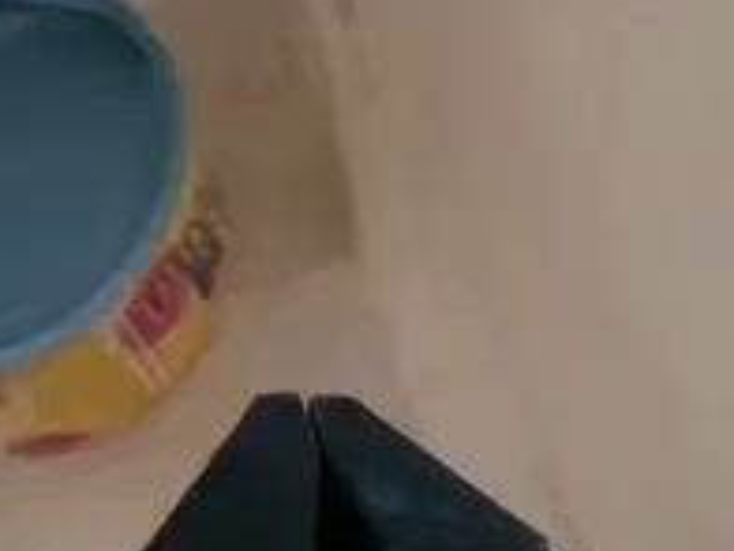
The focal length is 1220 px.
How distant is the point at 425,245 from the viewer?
0.605 ft

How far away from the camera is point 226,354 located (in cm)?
18.0

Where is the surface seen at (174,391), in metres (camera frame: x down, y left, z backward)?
(0.017, 0.029, -0.177)

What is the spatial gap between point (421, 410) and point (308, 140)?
4.8cm

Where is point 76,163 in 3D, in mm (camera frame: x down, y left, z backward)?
(-15, 38, -156)

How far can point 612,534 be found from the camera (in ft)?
0.542

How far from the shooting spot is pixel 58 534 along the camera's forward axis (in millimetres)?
171

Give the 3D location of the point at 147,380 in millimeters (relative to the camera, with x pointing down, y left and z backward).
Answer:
(15, 31, -170)

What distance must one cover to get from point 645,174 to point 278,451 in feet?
0.357

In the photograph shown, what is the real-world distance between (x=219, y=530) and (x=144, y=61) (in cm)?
9.7

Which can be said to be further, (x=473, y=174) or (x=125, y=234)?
(x=473, y=174)

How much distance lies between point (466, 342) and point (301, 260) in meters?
0.028

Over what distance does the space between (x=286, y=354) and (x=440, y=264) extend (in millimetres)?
26

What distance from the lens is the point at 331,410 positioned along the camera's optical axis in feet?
0.340

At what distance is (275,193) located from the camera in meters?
0.191

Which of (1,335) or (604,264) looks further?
(604,264)

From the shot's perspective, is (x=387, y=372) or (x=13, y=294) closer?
(x=13, y=294)

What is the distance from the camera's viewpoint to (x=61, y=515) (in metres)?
0.172

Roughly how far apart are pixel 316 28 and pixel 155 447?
2.96 inches

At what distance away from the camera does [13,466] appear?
6.92 inches

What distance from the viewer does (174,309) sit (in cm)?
16.5
